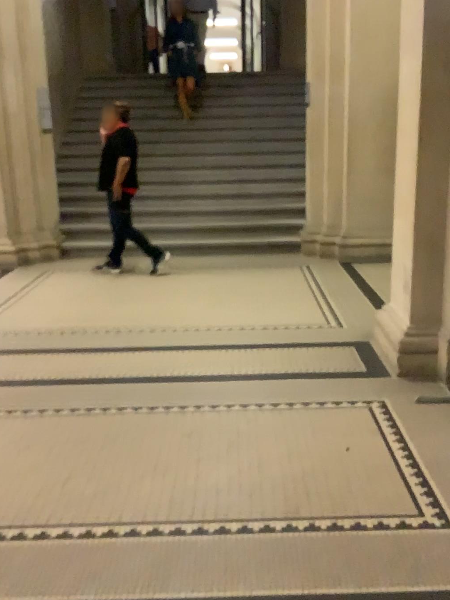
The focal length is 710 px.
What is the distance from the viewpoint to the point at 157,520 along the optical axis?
8.52ft

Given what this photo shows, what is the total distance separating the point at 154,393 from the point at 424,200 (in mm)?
1817

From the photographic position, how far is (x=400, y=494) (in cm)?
272

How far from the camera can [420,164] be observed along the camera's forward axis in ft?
12.7

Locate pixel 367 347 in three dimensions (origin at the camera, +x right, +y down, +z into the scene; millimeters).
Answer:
(904, 301, 4492)

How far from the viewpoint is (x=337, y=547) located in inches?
94.1

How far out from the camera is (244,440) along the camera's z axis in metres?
3.28

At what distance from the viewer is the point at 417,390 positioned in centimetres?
377

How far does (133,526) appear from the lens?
8.39 feet

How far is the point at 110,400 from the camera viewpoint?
12.5 ft

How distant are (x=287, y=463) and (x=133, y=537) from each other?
0.80 metres

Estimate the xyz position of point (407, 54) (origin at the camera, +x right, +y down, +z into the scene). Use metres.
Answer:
(0.97, -1.31, 3.79)

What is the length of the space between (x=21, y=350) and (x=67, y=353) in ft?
1.03

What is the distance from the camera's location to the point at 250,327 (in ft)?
16.2

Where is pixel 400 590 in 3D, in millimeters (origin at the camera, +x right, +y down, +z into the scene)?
(540, 894, 2165)
